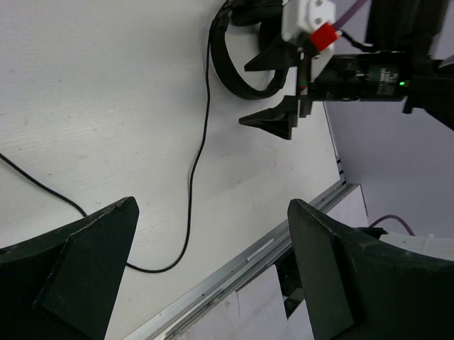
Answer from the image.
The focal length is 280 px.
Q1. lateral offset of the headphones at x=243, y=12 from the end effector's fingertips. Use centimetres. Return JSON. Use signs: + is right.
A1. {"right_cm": 3.7}

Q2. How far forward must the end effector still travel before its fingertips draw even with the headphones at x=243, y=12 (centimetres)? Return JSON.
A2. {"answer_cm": 38.3}

